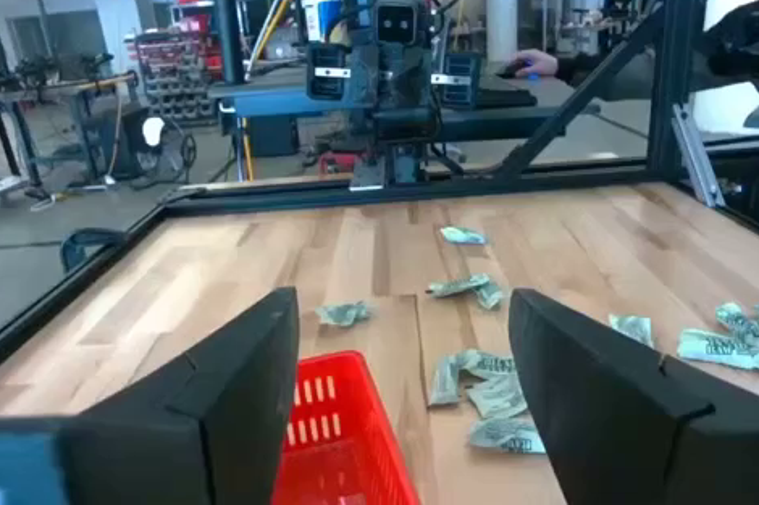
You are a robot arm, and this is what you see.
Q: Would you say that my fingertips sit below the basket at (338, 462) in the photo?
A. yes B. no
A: B. no
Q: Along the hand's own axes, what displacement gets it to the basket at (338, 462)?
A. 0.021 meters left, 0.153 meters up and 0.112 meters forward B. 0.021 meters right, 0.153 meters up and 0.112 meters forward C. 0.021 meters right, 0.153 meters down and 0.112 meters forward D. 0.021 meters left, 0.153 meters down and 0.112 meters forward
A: D. 0.021 meters left, 0.153 meters down and 0.112 meters forward
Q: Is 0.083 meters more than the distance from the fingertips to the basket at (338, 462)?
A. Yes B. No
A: B. No
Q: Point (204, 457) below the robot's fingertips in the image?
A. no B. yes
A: B. yes
